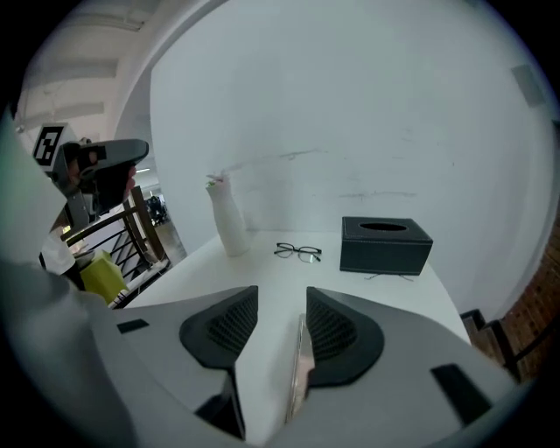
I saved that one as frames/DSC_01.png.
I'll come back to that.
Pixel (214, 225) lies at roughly 67cm from the camera.
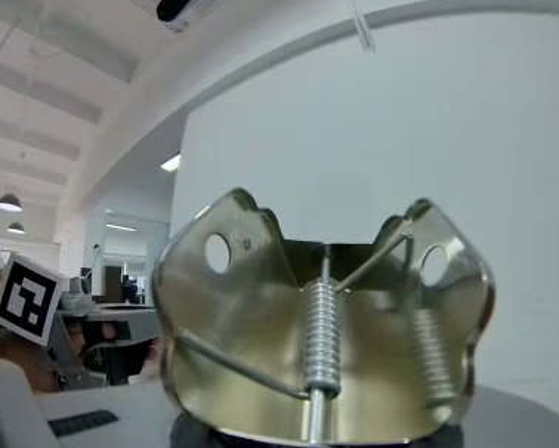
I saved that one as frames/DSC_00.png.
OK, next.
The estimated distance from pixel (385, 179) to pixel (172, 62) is 209cm.
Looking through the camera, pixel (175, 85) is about 144cm away.
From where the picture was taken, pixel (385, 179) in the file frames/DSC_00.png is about 56cm away.
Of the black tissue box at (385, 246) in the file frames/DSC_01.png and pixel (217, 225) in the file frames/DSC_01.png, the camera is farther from pixel (217, 225) in the file frames/DSC_01.png.
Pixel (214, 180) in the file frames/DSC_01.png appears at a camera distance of 33cm.
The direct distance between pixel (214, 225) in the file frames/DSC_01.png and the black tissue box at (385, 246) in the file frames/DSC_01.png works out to 73cm.
